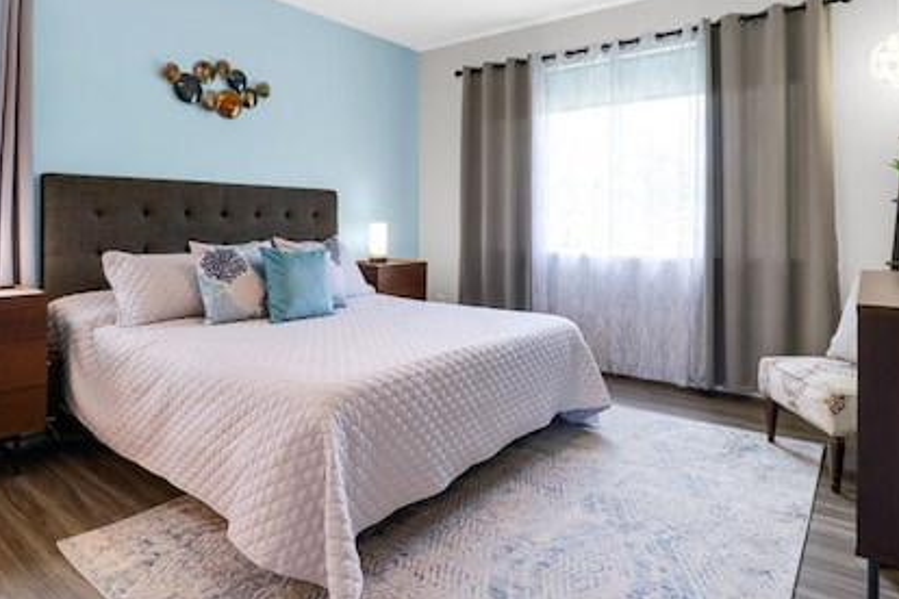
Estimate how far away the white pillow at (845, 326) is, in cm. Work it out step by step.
Edges: (858, 278), (853, 363)
Real size ≈ 39.9 cm
Size in the image = √((858 − 853)² + (363 − 278)²) = 85 px
Focal length ≈ 560 px
Distance = focal length × real size ÷ size in the image = 560 × 39.9 ÷ 85 = 262.9 cm
